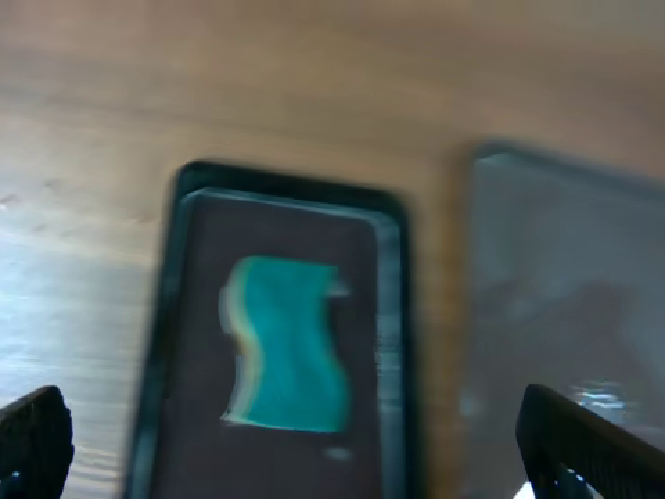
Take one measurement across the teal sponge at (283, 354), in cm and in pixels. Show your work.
True size ≈ 11.4 cm
Edge pixels: (281, 257), (286, 429)
Size in pixels = √((286 - 281)² + (429 - 257)²) = 172 px
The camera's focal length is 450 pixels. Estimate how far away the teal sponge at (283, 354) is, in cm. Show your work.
Distance from the camera = focal length · true size / size in pixels = 450 · 11.4 / 172 = 29.8 cm
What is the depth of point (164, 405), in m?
0.301
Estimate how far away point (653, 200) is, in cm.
46.0
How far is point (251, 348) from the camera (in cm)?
30.1
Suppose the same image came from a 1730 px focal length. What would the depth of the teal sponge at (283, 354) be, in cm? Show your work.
Distance from the camera = focal length · true size / size in pixels = 1730 · 11.4 / 172 = 114.7 cm
